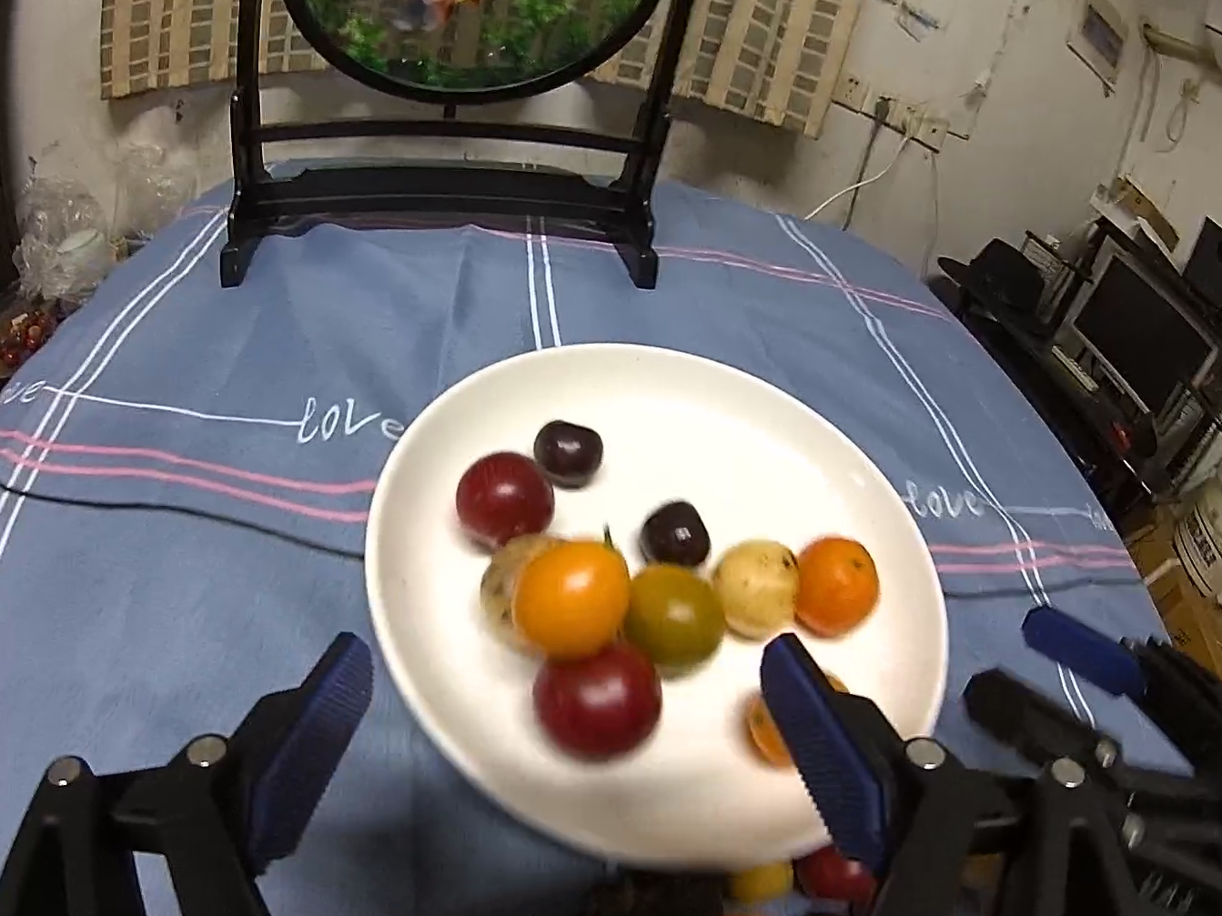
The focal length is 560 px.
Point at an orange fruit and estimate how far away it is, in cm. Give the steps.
Position in the image: (570, 597)
Edges: (570, 539), (570, 659)
Apparent span = 659 - 539 = 120 px
Physical span ≈ 3.5 cm
Depth = focal length · physical span / apparent span = 560 · 3.5 / 120 = 16.3 cm
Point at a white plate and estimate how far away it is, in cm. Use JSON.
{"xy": [747, 401], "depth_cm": 29.8}
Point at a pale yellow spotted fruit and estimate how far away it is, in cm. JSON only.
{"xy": [756, 588], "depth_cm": 20.2}
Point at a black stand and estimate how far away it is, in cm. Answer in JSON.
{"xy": [465, 183], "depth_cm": 41.6}
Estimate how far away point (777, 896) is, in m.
0.141
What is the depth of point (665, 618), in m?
0.186
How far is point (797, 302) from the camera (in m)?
0.450
